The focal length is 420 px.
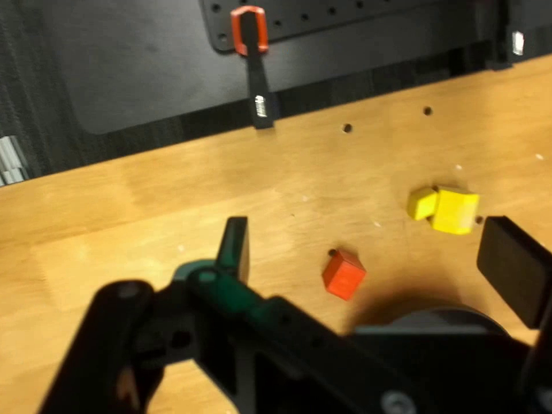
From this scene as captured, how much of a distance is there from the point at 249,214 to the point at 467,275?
0.264 m

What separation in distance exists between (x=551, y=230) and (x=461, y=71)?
0.699 feet

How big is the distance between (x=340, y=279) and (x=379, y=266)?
0.066 metres

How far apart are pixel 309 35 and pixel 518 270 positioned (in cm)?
35.6

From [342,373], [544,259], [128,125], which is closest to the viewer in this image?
[342,373]

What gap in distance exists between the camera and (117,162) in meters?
0.456

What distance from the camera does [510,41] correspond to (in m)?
0.399

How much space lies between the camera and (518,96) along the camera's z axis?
447mm

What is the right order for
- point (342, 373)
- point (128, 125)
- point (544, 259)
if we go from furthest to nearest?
1. point (128, 125)
2. point (544, 259)
3. point (342, 373)

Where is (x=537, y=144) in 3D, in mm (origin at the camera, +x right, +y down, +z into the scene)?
(287, -68, 459)

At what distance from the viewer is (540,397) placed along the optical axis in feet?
0.220

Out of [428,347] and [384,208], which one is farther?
[384,208]

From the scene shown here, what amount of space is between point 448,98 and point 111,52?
0.352m

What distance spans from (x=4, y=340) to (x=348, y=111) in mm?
476

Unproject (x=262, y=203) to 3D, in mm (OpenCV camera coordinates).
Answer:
(-15, -4, 468)

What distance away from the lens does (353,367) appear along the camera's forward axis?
74 mm

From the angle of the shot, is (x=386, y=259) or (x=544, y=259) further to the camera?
(x=386, y=259)

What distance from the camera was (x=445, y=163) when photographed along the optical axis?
462mm

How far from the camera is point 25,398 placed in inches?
20.30

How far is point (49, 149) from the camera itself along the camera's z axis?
1447 mm

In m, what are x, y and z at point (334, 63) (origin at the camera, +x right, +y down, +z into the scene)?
(0.061, -0.148, 0.435)

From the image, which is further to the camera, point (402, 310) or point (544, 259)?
point (402, 310)

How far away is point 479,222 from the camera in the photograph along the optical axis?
0.478 metres
